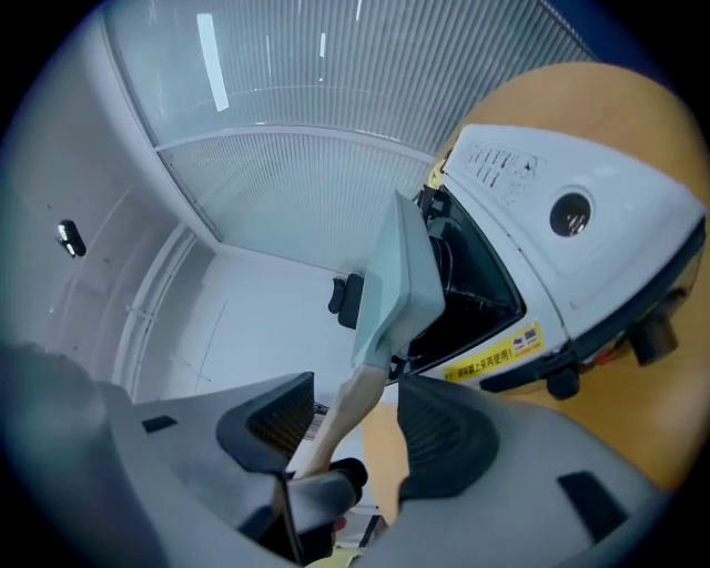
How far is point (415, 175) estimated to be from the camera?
584 mm

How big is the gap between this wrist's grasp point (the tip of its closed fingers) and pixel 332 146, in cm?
76.2

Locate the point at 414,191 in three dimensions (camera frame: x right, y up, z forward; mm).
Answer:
(252, 420, 650)

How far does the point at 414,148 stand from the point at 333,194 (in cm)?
43.3

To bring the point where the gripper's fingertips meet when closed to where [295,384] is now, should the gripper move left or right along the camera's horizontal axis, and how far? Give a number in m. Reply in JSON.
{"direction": "left", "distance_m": 0.022}

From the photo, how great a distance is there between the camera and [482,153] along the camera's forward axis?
0.09m

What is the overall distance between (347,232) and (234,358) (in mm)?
1586

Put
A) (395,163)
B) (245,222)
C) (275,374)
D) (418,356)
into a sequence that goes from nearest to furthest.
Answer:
(418,356), (395,163), (245,222), (275,374)

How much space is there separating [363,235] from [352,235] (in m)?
0.07

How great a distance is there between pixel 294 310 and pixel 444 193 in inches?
62.58

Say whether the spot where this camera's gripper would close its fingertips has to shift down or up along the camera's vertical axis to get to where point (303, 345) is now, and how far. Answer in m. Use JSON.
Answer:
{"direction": "down", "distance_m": 0.489}

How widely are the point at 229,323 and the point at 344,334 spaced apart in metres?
1.19

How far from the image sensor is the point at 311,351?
58.06 inches

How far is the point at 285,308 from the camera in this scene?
154.8 centimetres

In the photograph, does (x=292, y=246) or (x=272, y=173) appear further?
(x=292, y=246)

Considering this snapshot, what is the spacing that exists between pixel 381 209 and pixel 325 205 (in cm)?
30.0

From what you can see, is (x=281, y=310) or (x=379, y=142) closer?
(x=379, y=142)

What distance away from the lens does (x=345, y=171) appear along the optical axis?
0.64 metres

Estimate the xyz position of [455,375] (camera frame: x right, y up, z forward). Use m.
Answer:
(0.067, -0.059, 0.095)

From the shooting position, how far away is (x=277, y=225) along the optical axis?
3.547ft

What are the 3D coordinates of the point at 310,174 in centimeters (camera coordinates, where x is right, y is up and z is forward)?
(-21.7, 53.0, 68.3)

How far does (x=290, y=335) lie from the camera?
1492mm

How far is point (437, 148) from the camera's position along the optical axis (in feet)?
1.51

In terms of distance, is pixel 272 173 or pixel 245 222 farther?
pixel 245 222

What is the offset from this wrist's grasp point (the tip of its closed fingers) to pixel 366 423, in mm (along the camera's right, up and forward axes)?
(39, -379, 341)

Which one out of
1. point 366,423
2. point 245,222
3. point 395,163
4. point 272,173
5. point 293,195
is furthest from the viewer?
point 245,222

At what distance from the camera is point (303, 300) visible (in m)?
1.58
